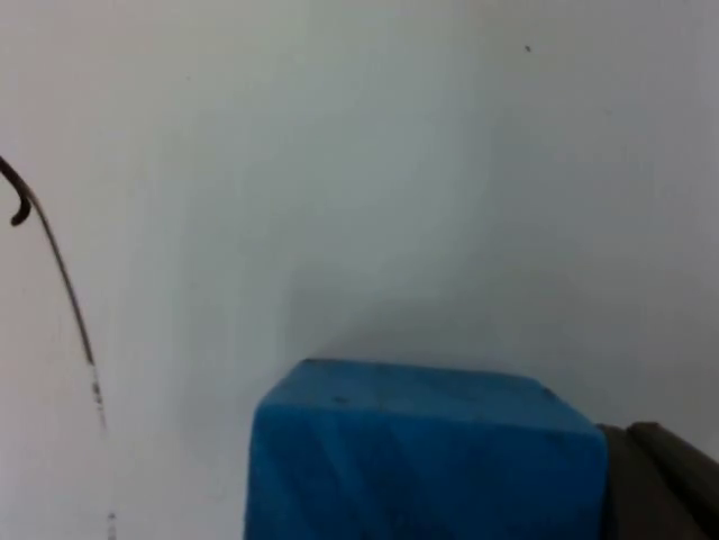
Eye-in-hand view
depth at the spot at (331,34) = 6 in
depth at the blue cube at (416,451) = 4 in
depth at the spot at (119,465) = 6 in
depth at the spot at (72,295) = 6 in
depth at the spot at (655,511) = 3 in
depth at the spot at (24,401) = 6 in
